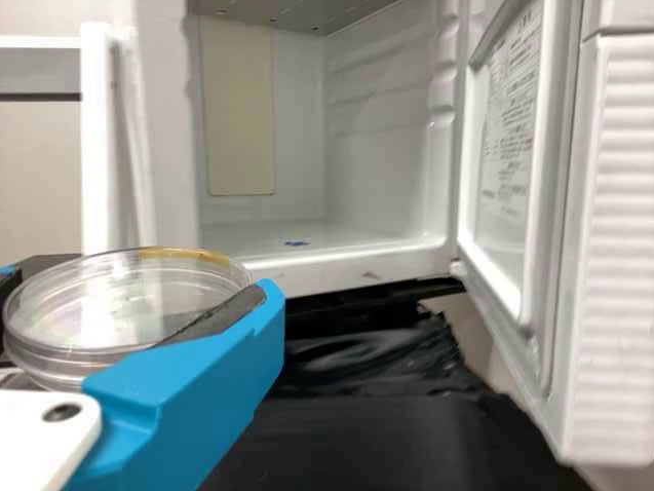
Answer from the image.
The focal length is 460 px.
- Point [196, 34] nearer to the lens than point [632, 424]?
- No.
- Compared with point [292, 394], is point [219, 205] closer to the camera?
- No.
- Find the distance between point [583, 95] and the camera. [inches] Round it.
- Roughly 7 inches.
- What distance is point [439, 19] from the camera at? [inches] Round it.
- Roughly 20 inches.
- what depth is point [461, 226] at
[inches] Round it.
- Roughly 19 inches.
